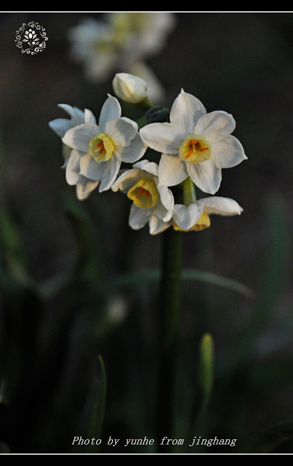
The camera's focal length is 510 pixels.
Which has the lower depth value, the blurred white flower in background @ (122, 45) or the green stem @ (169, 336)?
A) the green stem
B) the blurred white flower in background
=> A
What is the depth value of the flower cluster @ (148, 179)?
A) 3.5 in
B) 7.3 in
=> B
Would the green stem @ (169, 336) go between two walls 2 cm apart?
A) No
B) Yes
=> B
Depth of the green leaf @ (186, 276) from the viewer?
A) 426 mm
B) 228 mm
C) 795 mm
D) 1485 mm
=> B
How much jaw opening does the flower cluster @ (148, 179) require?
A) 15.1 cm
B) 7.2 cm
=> B
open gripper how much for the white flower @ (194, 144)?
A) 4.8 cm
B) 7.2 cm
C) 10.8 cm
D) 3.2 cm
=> D
